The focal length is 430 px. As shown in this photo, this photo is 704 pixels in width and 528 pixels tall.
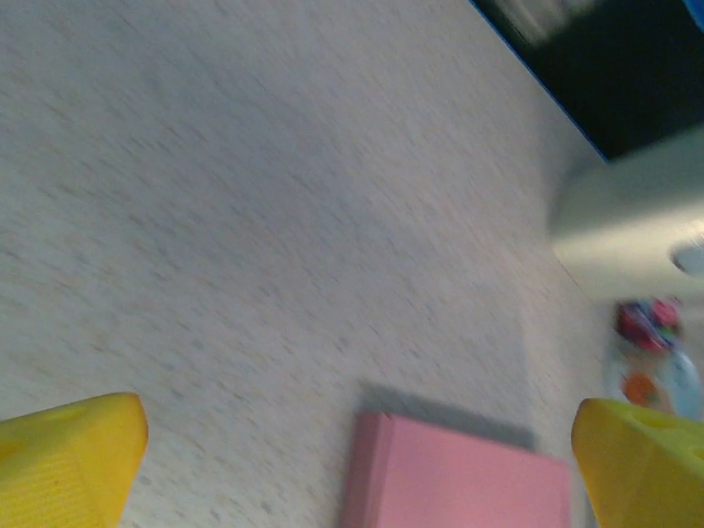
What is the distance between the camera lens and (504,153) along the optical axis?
44.3 cm

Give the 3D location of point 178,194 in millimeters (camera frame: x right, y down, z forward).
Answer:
(-98, -39, 241)

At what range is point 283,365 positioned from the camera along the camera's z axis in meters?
0.26

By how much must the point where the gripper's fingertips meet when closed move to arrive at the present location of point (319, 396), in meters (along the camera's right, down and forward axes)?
(-0.021, 0.048, 0.173)

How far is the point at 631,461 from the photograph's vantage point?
7.4 centimetres

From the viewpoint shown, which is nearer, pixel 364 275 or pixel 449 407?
pixel 364 275

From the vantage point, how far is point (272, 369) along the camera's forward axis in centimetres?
25.2

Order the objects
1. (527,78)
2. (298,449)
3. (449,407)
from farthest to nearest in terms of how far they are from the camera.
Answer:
(527,78), (449,407), (298,449)

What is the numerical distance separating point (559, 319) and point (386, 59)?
306mm

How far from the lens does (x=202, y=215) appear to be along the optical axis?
247 millimetres

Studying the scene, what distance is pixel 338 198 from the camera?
1.003 ft

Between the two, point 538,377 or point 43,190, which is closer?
point 43,190

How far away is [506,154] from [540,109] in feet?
0.38

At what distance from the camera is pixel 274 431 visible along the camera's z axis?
24.5 cm

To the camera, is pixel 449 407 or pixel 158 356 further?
pixel 449 407

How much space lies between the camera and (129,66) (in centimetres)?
23.9

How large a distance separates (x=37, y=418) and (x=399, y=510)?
8.93 inches

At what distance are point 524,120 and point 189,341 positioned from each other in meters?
0.43

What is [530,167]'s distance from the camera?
468 millimetres

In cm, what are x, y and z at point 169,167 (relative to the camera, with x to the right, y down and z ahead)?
(-10.3, -5.4, 24.1)

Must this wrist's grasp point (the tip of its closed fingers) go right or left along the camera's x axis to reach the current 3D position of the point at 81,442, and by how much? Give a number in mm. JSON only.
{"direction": "left", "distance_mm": 49}

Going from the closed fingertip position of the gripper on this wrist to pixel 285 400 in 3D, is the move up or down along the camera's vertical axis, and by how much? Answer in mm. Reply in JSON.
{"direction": "down", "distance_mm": 47}

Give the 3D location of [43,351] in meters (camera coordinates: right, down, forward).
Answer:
(-0.139, 0.040, 0.191)

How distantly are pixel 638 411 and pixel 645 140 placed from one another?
64.0 cm

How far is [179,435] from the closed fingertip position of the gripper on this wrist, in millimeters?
161

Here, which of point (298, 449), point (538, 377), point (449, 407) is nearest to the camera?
point (298, 449)

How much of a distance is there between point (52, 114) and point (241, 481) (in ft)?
0.70
